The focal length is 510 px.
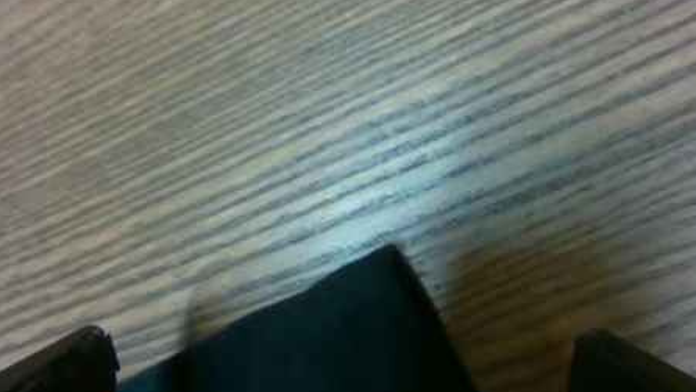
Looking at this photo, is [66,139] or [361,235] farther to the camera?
[66,139]

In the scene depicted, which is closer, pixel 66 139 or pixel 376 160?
pixel 376 160

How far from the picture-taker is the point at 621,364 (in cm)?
8.1

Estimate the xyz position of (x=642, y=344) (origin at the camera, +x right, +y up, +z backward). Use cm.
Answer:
(5.9, -3.0, -10.4)

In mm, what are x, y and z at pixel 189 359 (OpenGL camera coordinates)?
(-38, -40, -124)

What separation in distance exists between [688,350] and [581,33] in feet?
0.23

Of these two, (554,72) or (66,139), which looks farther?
(66,139)

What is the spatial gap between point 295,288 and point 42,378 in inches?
2.25

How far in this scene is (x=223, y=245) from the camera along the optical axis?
12.6cm

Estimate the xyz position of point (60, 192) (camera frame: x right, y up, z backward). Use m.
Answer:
(-0.080, 0.001, -0.139)

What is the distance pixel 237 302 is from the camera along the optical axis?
12.3 cm

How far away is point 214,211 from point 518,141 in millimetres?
75

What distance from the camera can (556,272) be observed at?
0.357ft

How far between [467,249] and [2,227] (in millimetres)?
128

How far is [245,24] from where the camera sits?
0.437 ft

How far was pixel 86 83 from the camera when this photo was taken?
5.59 inches

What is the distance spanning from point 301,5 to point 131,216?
71 millimetres

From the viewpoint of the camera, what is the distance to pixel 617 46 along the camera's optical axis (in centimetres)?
11.2

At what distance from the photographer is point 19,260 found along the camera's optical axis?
0.456ft

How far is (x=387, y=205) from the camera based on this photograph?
118 mm

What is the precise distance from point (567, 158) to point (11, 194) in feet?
0.48
